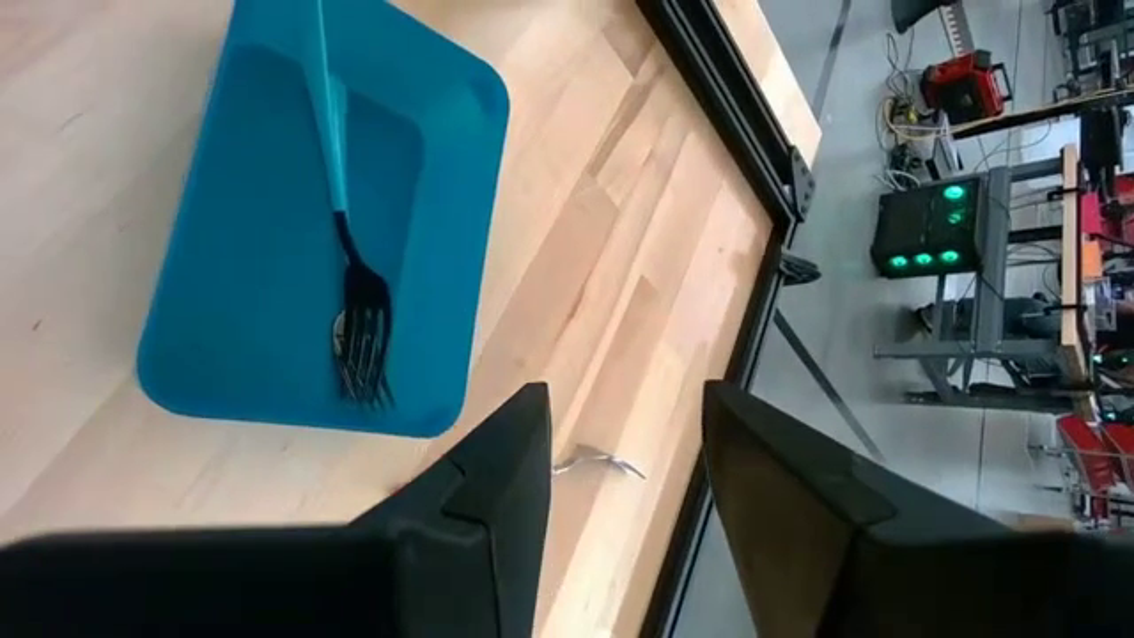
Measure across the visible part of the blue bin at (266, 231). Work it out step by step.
Real span ≈ 13.5 cm
Edge pixels: (185, 192), (488, 239)
Span in pixels = sqrt((488 - 185)^2 + (239 - 192)^2) = 307 px
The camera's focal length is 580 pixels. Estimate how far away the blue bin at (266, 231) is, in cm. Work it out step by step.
Depth = focal length * real span / span in pixels = 580 * 13.5 / 307 = 25.5 cm
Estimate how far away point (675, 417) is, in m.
0.483
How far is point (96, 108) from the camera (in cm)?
23.1
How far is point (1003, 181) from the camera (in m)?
3.218
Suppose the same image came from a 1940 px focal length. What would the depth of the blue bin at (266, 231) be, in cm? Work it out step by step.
Depth = focal length * real span / span in pixels = 1940 * 13.5 / 307 = 85.3 cm
